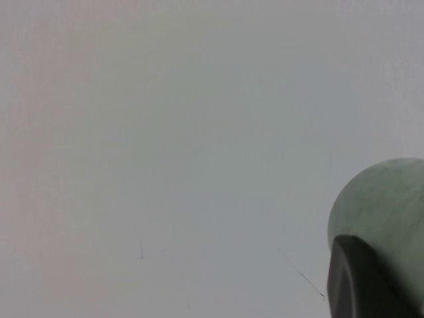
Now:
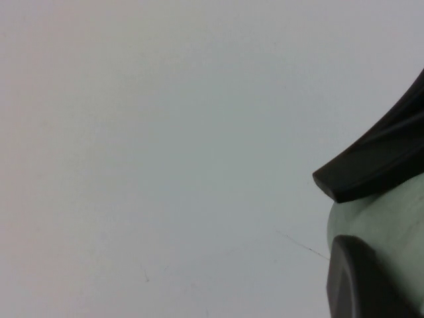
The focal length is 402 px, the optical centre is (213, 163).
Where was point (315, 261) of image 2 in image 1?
[305, 286]
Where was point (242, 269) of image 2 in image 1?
[235, 273]
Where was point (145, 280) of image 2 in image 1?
[141, 257]
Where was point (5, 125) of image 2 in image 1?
[54, 70]
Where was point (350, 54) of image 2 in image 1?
[396, 97]
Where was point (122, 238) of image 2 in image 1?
[132, 211]
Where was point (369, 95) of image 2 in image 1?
[402, 141]
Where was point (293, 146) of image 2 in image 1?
[316, 170]
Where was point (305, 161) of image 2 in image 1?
[323, 187]
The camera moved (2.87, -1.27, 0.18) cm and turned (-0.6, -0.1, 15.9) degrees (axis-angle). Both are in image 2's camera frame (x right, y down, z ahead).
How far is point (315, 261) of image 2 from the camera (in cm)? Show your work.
Same point in image 1: (305, 286)
Lens distortion: small
With the camera's turn undone = (305, 286) rotated by (0.6, 0.1, -15.9) degrees = (335, 252)
Disparity in x = 335 - 315 = 20 px
Pixels from centre = 335 - 213 = 122 px
Depth = (focal length · move right - pixels from centre · move ahead) / disparity = (402 · 2.87 - 122 · 0.18) / 20 = (1153.74 - 21.96) / 20 = 1131.78 / 20 = 56.6 cm
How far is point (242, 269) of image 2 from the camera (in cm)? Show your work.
Same point in image 1: (235, 273)
Lens distortion: small
With the camera's turn undone = (235, 273) rotated by (0.6, 0.1, -15.9) degrees = (264, 258)
Disparity in x = 264 - 242 = 22 px
Pixels from centre = 264 - 213 = 51 px
Depth = (focal length · move right - pixels from centre · move ahead) / disparity = (402 · 2.87 - 51 · 0.18) / 22 = (1153.74 - 9.18) / 22 = 1144.56 / 22 = 52.0 cm
